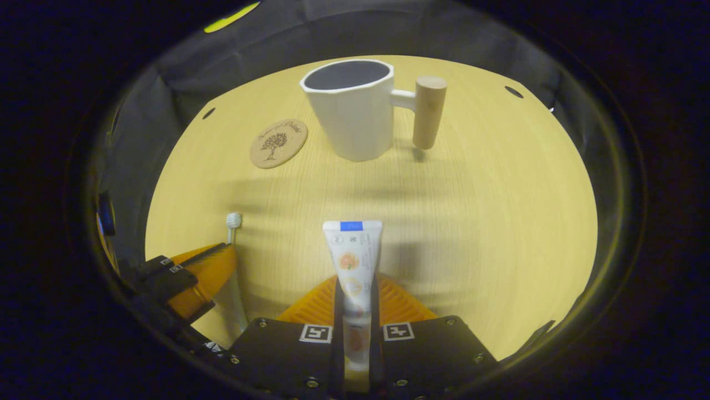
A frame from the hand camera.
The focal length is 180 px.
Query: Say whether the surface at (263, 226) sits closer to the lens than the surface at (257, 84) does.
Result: yes
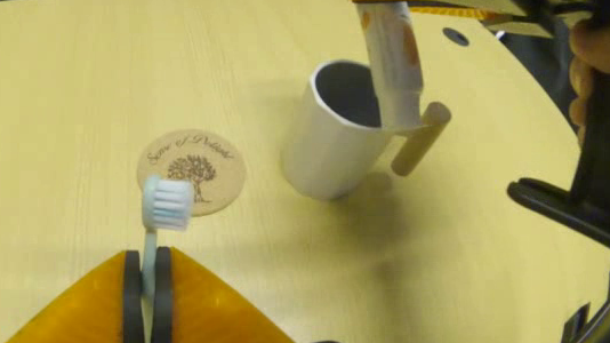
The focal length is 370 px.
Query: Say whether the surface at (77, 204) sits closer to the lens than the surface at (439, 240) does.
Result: yes
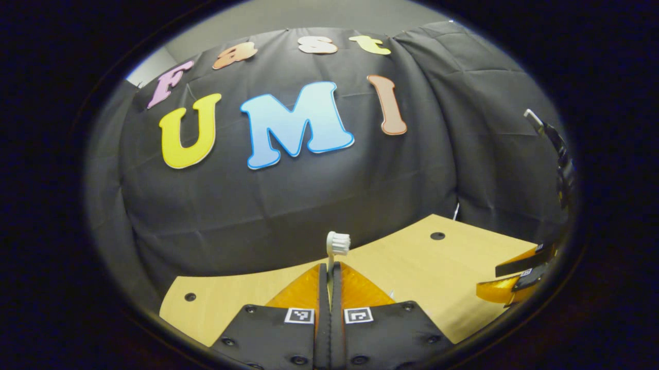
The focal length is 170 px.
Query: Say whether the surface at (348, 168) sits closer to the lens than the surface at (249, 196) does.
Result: no
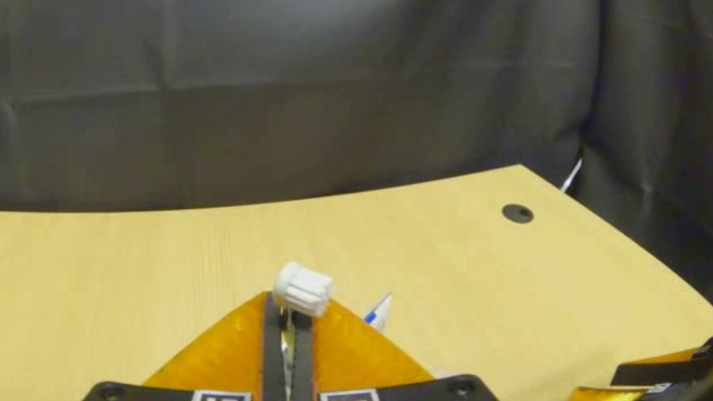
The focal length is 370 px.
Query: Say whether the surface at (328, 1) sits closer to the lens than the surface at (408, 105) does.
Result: yes
